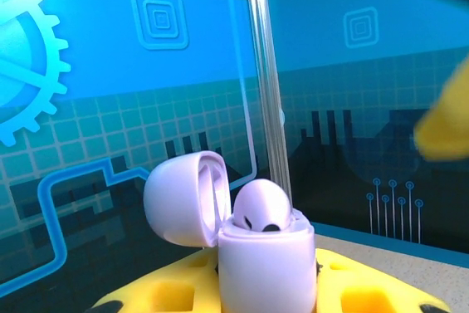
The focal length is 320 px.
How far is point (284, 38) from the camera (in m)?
0.811
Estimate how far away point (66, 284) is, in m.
0.522
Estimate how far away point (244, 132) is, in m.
0.826
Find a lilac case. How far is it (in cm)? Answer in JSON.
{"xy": [266, 284], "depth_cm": 6.1}
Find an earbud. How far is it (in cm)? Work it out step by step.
Pixel: (261, 211)
Opposite edges: (234, 207), (289, 203)
Size in the image = √((289 − 234)² + (207 − 203)²) = 55 px
True size ≈ 1.2 cm
Distance = focal length × true size / size in the image = 320 × 1.2 / 55 = 7.0 cm
